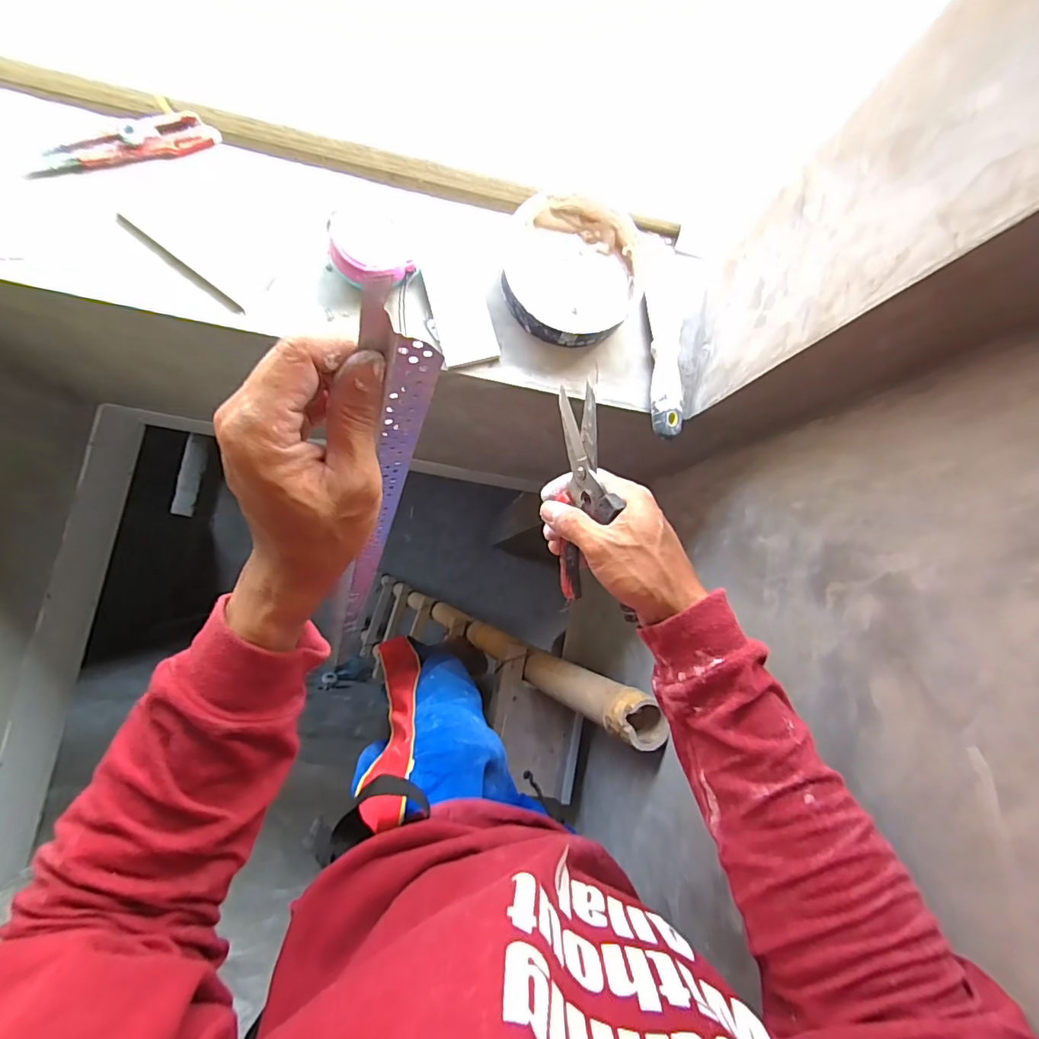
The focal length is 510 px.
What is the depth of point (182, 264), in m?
0.494
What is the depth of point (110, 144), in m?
0.484
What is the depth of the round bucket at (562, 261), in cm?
53.8
